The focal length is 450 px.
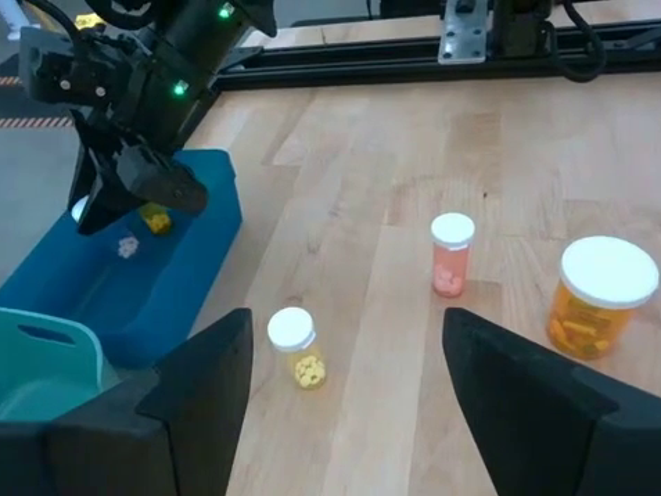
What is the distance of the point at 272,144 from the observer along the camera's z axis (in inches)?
19.27

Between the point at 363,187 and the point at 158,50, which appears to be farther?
the point at 363,187

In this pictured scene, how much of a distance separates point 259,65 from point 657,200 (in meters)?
0.47

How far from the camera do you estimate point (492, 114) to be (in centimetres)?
46.1

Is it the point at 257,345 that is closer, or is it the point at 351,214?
the point at 257,345

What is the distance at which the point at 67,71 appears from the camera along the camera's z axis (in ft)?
0.85

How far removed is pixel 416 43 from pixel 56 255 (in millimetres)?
459

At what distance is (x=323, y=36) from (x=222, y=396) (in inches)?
25.66

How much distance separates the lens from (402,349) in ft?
0.99

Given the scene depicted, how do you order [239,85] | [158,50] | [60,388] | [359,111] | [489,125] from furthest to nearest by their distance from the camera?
[239,85] → [359,111] → [489,125] → [60,388] → [158,50]

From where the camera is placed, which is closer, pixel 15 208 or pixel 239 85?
pixel 239 85

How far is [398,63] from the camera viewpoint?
528 millimetres

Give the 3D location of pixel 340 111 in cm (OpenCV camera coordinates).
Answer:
(1.0, -15.5, 51.2)

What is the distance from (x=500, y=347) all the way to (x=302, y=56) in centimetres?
57.7

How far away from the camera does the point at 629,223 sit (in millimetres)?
342

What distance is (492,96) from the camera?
0.48 metres

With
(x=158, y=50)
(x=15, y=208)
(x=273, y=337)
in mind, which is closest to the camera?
(x=273, y=337)

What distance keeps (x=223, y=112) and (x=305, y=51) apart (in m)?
0.14

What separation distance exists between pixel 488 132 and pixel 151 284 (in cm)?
34.4

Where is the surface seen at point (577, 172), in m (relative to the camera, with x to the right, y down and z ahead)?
(0.207, -0.064, 0.386)

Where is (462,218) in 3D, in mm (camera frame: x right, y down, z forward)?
(83, -19, 289)

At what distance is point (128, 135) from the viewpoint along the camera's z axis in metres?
0.30

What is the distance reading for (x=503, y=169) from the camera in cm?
40.4
